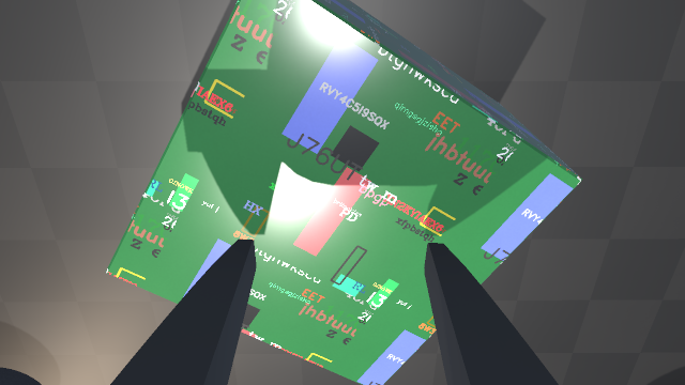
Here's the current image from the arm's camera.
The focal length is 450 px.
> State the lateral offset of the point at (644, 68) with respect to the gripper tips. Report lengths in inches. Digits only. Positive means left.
-5.8
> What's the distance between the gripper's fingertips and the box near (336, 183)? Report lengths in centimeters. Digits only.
2.3
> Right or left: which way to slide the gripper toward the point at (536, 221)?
right
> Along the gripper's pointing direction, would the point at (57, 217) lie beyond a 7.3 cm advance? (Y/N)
Y
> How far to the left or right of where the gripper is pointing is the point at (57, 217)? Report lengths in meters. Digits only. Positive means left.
0.164
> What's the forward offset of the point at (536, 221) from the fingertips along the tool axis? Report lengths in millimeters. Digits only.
13
